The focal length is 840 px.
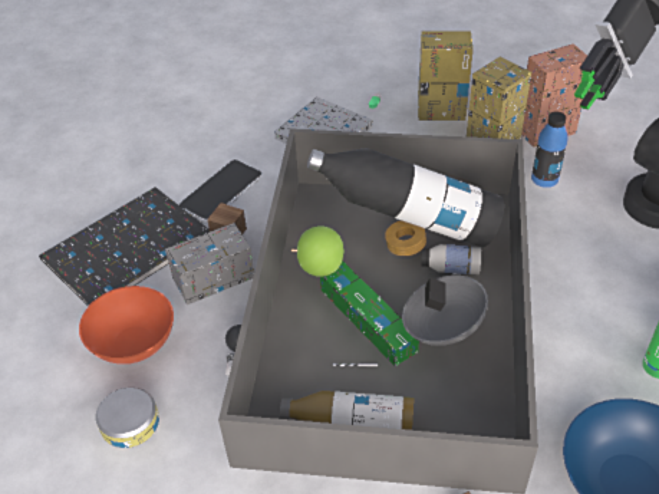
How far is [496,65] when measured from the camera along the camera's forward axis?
4.749ft

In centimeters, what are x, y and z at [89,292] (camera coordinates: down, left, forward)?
(7.4, 39.1, 136.3)

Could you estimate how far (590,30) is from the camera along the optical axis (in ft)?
6.15

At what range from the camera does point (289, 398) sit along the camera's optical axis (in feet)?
3.83

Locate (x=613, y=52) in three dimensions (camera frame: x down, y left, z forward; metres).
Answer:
(-0.247, -0.362, 1.076)

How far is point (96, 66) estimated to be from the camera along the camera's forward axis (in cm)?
184.6

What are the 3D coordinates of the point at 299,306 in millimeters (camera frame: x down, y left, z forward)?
(96, 48, 1338)

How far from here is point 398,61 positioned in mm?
1819

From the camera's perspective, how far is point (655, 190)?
4.633ft

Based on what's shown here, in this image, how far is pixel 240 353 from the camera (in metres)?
1.13

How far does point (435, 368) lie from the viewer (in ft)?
4.08

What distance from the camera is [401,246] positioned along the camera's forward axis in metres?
1.36

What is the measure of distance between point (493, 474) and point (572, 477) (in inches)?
4.00

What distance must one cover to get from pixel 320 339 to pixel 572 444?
15.82 inches
